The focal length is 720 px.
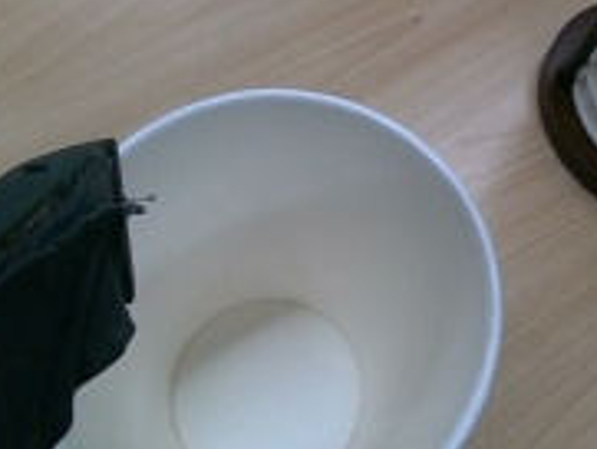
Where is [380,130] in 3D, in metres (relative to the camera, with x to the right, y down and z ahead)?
(0.018, -0.020, 0.151)

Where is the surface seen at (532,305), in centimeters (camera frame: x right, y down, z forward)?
(8.4, 2.9, 25.1)

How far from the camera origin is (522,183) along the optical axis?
270 mm

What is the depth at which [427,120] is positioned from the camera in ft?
0.916

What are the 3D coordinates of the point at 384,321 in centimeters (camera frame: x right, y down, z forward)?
(2.5, 2.7, 20.6)

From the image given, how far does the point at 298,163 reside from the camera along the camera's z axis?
0.561ft

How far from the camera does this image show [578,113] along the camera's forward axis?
0.268m

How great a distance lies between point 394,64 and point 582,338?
5.09 inches

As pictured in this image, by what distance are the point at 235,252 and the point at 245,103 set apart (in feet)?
0.214

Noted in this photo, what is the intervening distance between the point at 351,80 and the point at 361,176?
126 mm

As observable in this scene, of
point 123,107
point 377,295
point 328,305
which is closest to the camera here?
point 377,295

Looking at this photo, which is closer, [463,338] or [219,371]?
[463,338]

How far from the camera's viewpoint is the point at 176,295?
0.212 metres

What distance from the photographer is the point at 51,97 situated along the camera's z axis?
275 millimetres

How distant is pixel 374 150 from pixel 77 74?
163 millimetres

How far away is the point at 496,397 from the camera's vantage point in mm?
238

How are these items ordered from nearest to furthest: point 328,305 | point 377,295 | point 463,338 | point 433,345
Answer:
point 463,338, point 433,345, point 377,295, point 328,305

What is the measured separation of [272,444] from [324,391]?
0.073 ft

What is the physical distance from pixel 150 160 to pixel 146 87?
5.20 inches

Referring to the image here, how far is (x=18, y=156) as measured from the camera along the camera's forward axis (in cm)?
26.5

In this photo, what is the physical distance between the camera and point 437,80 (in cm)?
28.6

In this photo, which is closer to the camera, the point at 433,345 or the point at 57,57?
the point at 433,345

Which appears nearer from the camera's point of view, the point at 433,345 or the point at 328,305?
the point at 433,345
